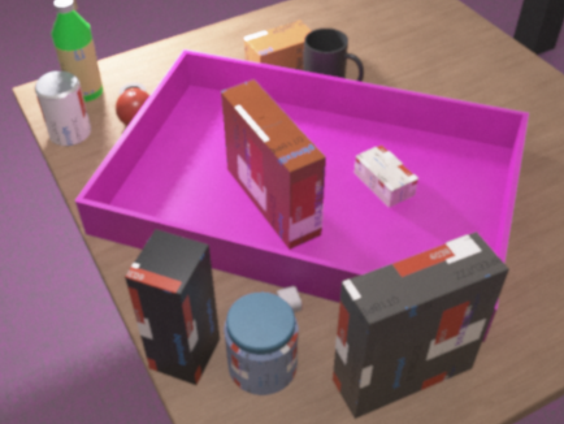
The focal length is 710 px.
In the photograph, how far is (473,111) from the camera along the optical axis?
1180mm

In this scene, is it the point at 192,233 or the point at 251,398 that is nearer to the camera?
the point at 251,398

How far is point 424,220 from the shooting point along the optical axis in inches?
43.30

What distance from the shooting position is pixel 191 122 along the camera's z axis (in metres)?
1.260

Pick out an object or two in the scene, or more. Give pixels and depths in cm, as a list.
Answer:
- jar (261,344): 82.7 cm
- mug (329,60): 123.3 cm
- box (415,323): 77.0 cm
- bottle (77,48): 122.5 cm

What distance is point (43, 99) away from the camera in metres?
1.148

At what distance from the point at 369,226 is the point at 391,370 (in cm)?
30.9

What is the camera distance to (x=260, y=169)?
3.400ft

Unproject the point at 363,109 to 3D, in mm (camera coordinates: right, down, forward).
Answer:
(140, -177, 1249)

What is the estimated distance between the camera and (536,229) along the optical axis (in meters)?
1.091

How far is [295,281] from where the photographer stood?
39.19 inches

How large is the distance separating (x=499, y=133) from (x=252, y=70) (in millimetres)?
432

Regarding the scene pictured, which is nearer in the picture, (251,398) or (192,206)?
(251,398)

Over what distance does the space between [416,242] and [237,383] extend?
35.2 cm

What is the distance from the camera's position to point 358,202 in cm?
112.6

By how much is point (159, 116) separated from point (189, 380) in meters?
0.511

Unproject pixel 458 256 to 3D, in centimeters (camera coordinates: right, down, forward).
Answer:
(19.1, 4.9, 78.8)
